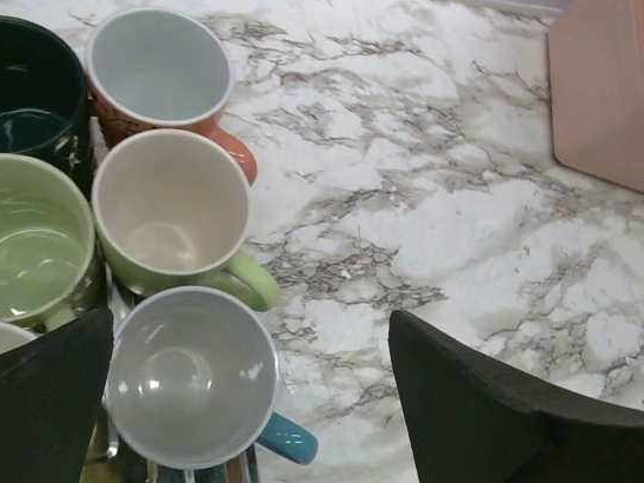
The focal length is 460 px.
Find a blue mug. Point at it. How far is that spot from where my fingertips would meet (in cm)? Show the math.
Where the fingertips would meet: at (250, 321), depth ≈ 14.9 cm
Blue mug: at (192, 375), depth ≈ 24.4 cm
Forward = object depth − fingertip depth = 24.4 − 14.9 = 9.5 cm
Right of the fingertips ≈ -3.5 cm
Down from the fingertips ≈ 4.1 cm
Distance = √(forward² + right² + down²) = √(9.5² + (-3.5)² + 4.1²) = 10.9 cm
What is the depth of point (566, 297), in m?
0.417
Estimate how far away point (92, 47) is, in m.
0.248
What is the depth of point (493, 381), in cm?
8.8
